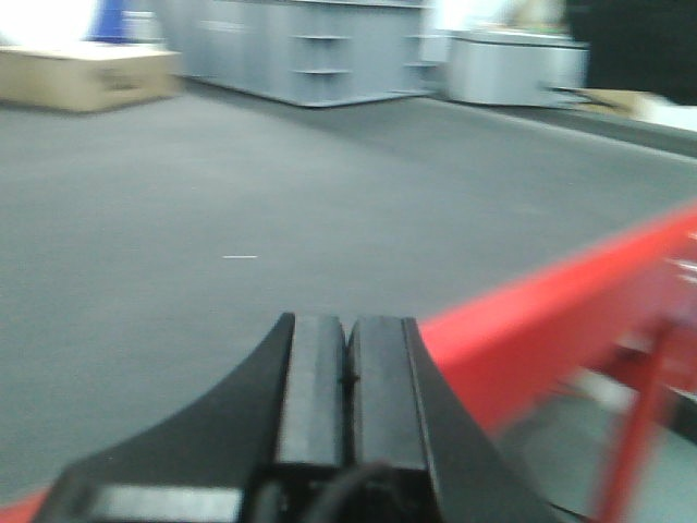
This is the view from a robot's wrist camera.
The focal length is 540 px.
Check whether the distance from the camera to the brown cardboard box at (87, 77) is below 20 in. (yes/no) No
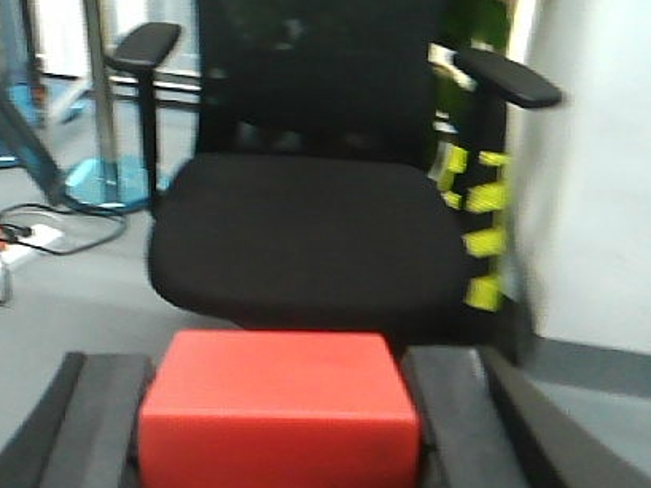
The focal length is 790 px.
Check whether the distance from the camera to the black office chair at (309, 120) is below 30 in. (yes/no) No
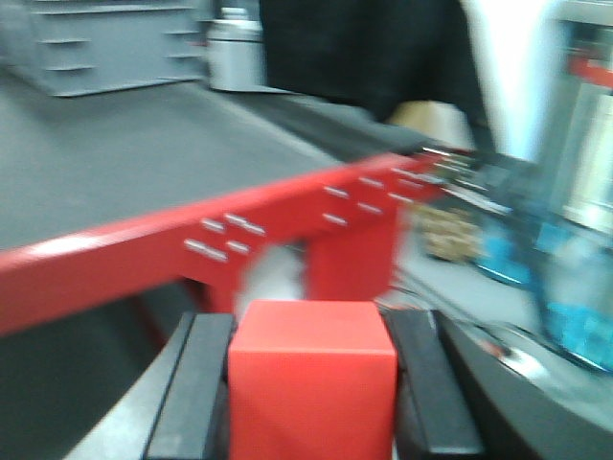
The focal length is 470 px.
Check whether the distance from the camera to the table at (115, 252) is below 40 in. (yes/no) Yes
